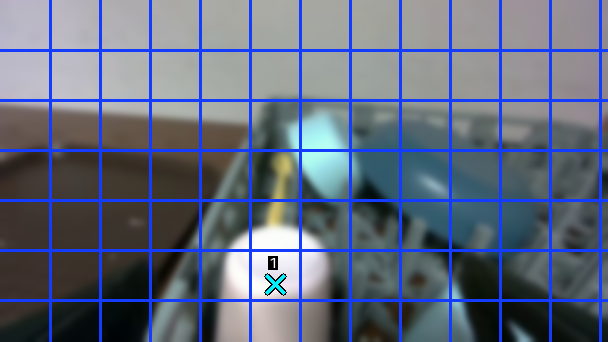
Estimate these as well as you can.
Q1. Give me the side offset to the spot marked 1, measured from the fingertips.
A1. 0.5 inches to the left.

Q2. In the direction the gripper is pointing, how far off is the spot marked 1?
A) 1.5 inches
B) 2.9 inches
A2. A

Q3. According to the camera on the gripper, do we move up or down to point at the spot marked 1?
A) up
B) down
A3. B

